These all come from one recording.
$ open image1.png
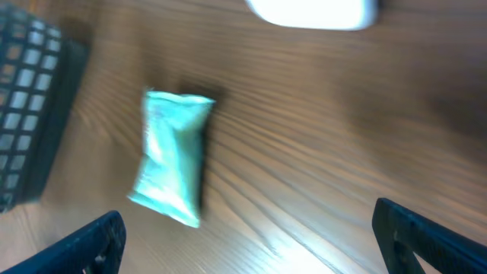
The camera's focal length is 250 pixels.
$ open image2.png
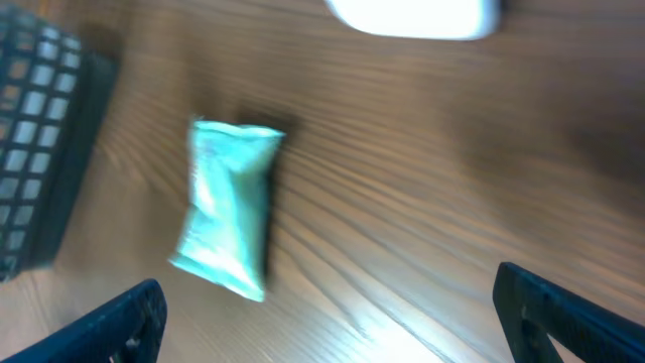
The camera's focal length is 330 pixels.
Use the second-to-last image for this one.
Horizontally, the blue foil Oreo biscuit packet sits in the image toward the left.
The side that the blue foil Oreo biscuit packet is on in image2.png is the left.
